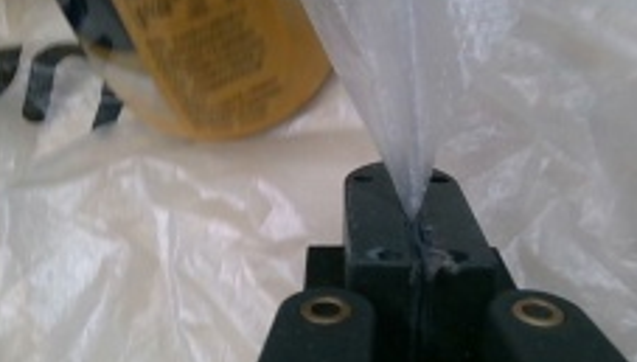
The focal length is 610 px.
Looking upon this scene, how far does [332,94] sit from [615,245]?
71 millimetres

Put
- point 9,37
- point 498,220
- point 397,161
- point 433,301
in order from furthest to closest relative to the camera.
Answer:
point 9,37 → point 498,220 → point 397,161 → point 433,301

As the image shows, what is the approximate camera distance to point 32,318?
0.136 meters

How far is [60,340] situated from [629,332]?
0.116 metres

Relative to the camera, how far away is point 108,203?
0.144 metres

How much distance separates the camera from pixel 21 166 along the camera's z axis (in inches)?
6.00

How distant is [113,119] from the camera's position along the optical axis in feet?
0.502

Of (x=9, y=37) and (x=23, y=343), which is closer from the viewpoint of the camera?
(x=23, y=343)

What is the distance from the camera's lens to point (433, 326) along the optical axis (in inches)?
2.86

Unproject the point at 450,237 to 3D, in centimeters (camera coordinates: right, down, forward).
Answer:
(1.7, 0.7, 7.8)

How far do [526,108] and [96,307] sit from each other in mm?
102

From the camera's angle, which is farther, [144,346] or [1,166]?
[1,166]

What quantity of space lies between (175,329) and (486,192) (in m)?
0.071

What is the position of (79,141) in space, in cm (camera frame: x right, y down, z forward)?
(-5.9, -1.0, 15.2)

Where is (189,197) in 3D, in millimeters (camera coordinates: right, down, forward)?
(-29, 4, 141)

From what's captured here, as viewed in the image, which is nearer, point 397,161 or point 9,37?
point 397,161

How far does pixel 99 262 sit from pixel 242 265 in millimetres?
33

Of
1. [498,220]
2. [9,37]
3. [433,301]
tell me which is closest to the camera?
[433,301]

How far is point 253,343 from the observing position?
128 millimetres

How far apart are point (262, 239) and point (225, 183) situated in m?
0.016

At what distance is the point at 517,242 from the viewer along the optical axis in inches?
4.81

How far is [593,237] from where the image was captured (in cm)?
12.3

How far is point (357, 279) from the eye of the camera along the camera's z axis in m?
0.074
